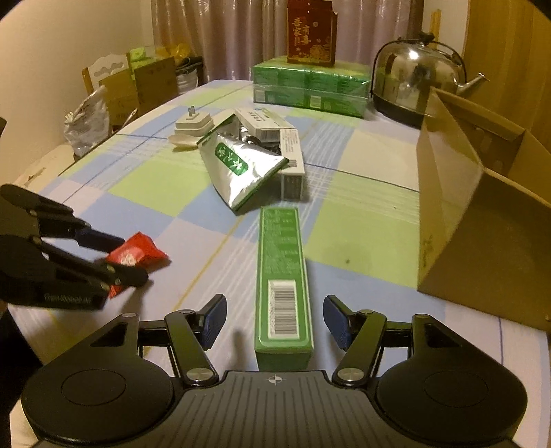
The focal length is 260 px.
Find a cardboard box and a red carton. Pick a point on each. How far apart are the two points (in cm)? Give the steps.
Cardboard box: at (284, 336), depth: about 12.0 cm
Red carton: at (310, 19), depth: about 40.7 cm
Gap across the image: about 53.1 cm
Depth gap = 40.7 - 12.0 = 28.7 cm
Distance = sqrt(gap across the image^2 + depth gap^2) = sqrt(53.1^2 + 28.7^2) = 60.4 cm
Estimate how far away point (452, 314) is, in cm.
18.7
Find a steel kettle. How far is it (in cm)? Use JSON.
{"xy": [408, 67], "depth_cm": 42.9}
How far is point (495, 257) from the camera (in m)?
0.145
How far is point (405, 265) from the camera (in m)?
0.230
